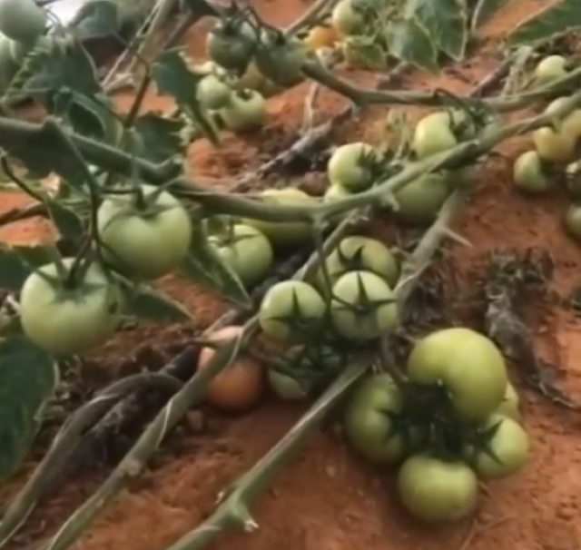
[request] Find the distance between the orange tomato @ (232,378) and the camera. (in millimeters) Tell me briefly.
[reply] From where the picture was taken, the orange tomato @ (232,378) is about 1389 mm away.
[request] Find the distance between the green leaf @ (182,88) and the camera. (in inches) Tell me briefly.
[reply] From the viewpoint of this photo, the green leaf @ (182,88) is 49 in away.
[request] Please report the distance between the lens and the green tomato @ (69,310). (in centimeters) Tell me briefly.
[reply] In this image, the depth of the green tomato @ (69,310) is roughly 105 cm.
